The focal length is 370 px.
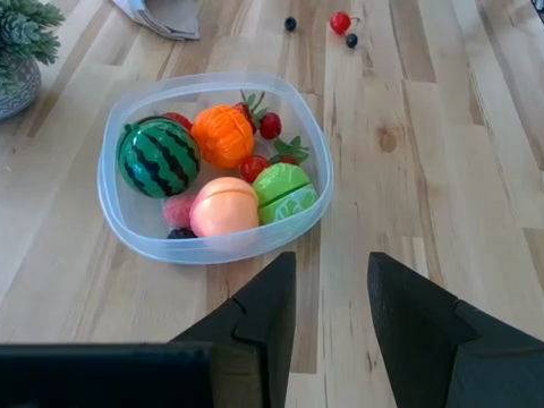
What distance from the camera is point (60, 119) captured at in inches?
14.31

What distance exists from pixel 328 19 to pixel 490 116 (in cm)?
23.6

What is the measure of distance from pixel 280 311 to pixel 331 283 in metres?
0.213

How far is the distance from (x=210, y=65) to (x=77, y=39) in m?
0.153

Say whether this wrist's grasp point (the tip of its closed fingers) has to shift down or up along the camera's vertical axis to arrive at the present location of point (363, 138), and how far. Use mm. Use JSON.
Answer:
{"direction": "up", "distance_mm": 85}

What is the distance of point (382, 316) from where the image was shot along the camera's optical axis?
0.294 ft

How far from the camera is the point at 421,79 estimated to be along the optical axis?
410mm

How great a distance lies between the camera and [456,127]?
36.9 centimetres

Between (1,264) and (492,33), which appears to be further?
(492,33)

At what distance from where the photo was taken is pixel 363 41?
44.6cm

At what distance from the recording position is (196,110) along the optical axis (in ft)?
1.225

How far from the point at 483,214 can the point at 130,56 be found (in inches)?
15.64

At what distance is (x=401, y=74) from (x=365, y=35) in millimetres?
80

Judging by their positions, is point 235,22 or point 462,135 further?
point 235,22

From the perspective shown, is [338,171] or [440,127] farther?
[440,127]

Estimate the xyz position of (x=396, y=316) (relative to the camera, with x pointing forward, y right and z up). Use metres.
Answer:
(0.081, 0.028, -0.026)

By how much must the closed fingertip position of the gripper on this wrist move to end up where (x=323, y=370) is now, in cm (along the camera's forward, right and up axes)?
(13.6, 1.5, -9.2)

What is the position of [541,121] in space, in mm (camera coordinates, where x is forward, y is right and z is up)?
(378, 297, 91)

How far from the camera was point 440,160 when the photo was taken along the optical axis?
34.5cm

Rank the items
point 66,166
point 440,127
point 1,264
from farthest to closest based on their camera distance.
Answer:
point 440,127 > point 66,166 > point 1,264

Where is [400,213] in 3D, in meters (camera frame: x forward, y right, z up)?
(0.312, 0.113, -0.008)

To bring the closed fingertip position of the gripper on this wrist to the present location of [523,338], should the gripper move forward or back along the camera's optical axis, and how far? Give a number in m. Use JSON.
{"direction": "back", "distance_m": 0.051}

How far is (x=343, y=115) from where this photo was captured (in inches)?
14.79

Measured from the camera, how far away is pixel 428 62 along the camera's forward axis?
0.428 m

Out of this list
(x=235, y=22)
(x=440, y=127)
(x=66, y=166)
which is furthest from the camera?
(x=235, y=22)

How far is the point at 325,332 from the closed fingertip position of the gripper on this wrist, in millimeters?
166

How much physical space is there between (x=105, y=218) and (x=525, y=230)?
0.356 metres
